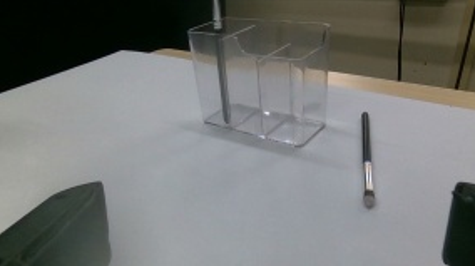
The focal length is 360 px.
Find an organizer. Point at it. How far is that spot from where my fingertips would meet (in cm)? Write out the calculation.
Where the fingertips would meet: pixel (272, 192), depth ~ 11.2 cm
Organizer: pixel (263, 81), depth ~ 32.7 cm
Ahead = object depth - fingertip depth = 32.7 - 11.2 = 21.5 cm
Right of the fingertips ~ 0.9 cm
Down from the fingertips ~ -8.8 cm
Total distance = sqrt(ahead**2 + right**2 + down**2) = sqrt(21.5**2 + 0.9**2 + (-8.8)**2) = 23.2 cm
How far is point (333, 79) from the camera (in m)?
0.54
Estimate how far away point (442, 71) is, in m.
1.36
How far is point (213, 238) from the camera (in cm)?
25.5
